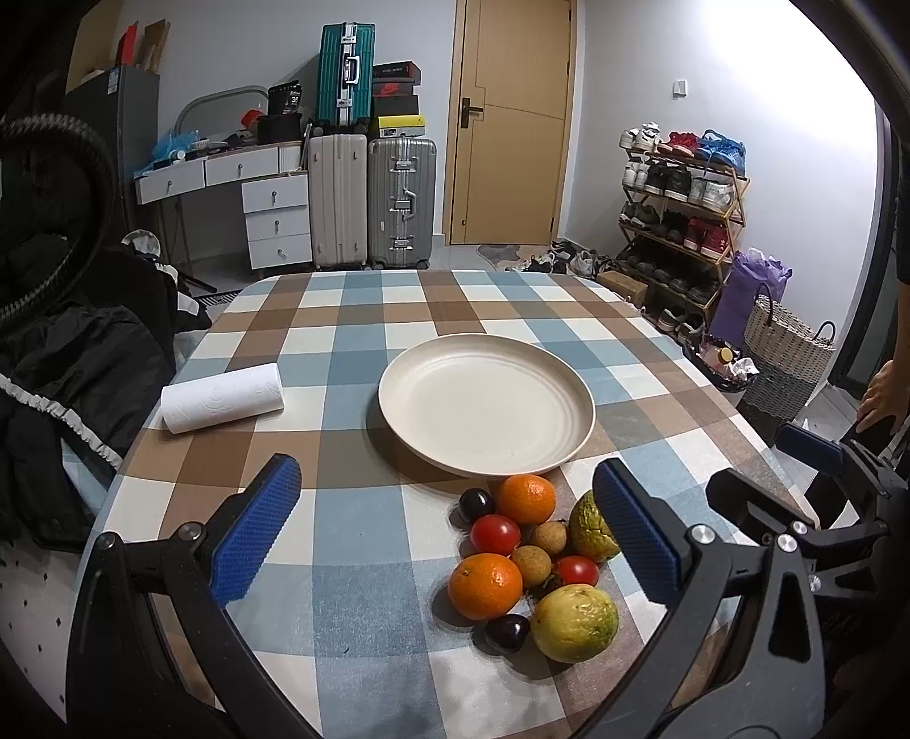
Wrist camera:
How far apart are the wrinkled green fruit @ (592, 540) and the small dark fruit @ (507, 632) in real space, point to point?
0.089 meters.

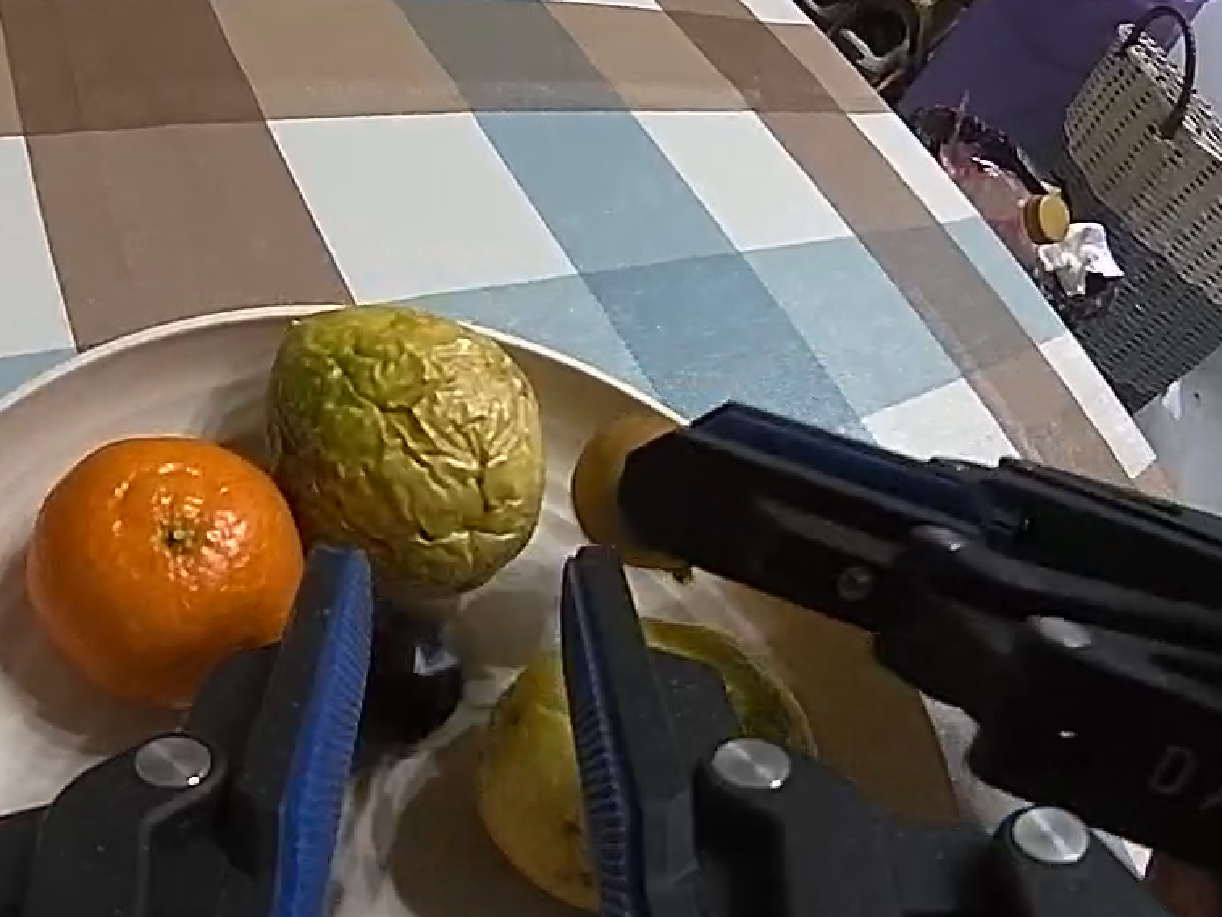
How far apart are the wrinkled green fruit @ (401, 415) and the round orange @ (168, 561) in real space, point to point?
0.048 meters.

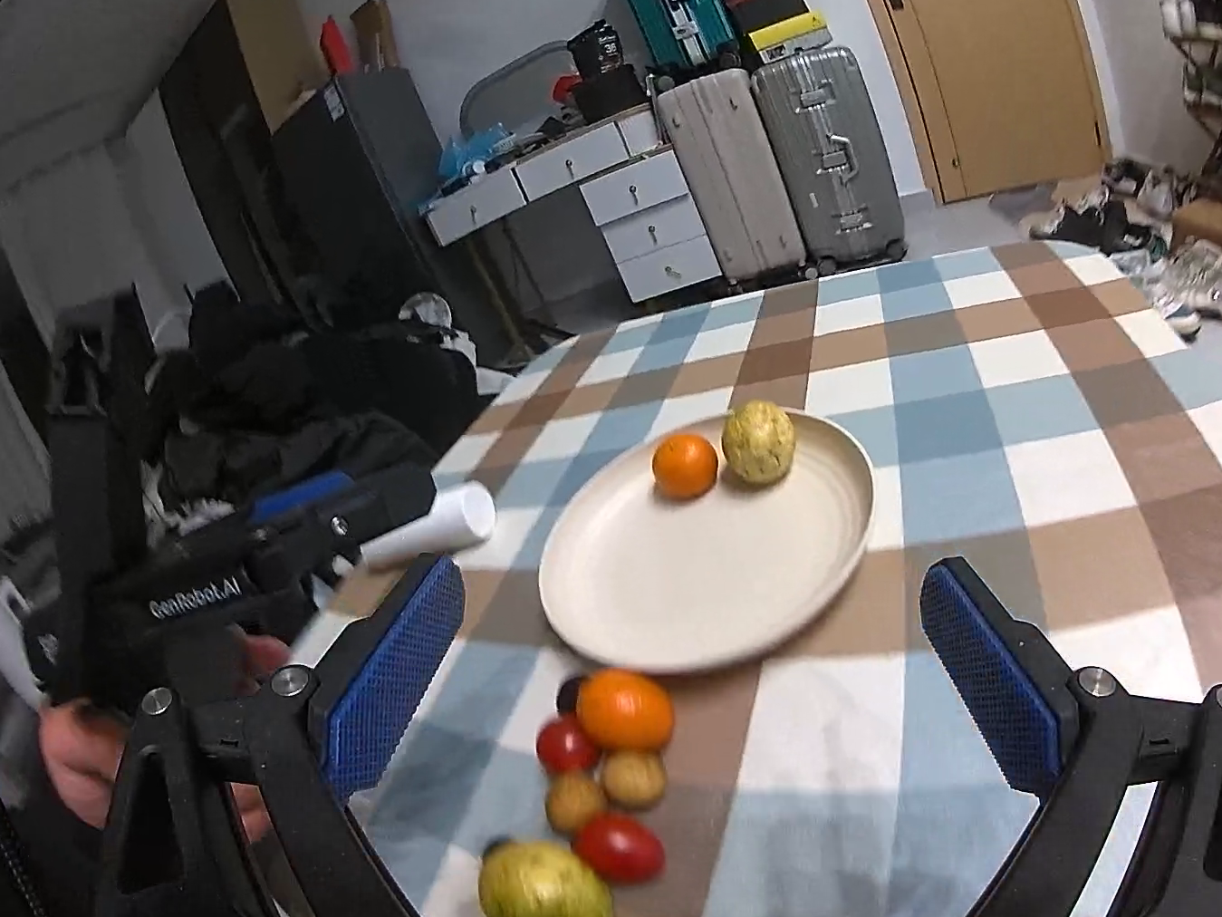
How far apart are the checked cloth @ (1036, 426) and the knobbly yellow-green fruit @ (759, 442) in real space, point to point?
0.180 meters.

